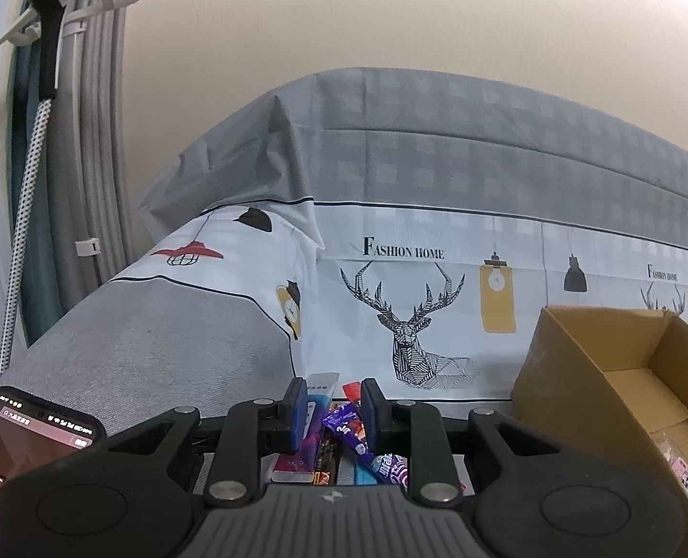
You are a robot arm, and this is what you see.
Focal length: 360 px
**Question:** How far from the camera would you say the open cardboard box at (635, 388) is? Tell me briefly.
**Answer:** About 373 millimeters from the camera.

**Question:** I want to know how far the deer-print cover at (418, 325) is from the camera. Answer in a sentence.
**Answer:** That's 514 millimeters.

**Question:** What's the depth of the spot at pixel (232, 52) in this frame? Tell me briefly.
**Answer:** Estimated at 641 millimeters.

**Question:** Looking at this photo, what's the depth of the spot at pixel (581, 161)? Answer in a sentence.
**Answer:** Its depth is about 548 millimeters.

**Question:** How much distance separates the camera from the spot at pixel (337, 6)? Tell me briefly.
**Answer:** Roughly 601 millimeters.

